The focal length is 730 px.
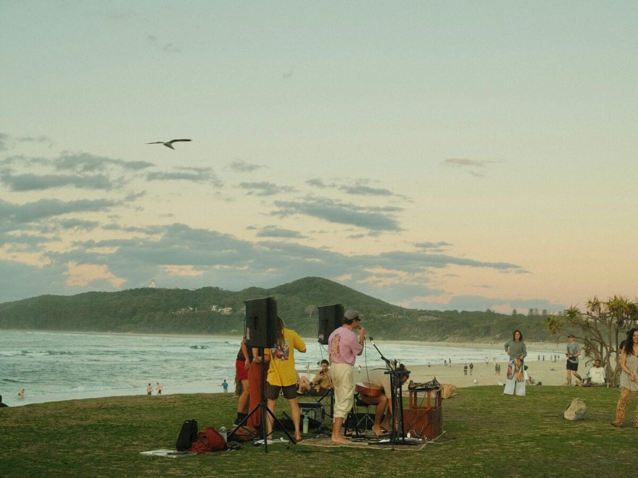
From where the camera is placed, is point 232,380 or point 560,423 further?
point 232,380

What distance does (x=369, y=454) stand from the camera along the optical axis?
811cm

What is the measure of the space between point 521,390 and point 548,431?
578 centimetres

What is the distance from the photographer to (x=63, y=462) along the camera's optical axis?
7543 mm

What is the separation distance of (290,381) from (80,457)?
255cm

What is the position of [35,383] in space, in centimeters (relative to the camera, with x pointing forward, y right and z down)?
(4288, -1670, 850)

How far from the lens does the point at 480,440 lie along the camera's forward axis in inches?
360

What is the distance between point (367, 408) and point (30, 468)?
15.1 ft

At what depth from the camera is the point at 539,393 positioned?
16.2m

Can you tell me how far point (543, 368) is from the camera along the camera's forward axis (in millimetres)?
51688

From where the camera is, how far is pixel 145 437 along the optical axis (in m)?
9.42

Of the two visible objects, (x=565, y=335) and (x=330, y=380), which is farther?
(x=565, y=335)

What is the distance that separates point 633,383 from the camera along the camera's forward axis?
1033cm

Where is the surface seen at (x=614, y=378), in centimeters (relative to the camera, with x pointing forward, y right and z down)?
(1859, 755, 358)

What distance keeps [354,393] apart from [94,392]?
93.4ft

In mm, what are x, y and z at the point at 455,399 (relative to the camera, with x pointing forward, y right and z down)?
(14781, 2779, 3254)

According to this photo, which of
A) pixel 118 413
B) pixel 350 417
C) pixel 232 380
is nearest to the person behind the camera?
pixel 350 417

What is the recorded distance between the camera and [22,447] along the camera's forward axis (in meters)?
8.46

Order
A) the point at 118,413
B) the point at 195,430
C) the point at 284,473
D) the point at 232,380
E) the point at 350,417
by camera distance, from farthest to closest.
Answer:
1. the point at 232,380
2. the point at 118,413
3. the point at 350,417
4. the point at 195,430
5. the point at 284,473

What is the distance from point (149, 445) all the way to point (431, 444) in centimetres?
340

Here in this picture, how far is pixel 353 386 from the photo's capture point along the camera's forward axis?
866cm

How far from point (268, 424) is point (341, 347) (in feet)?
5.24
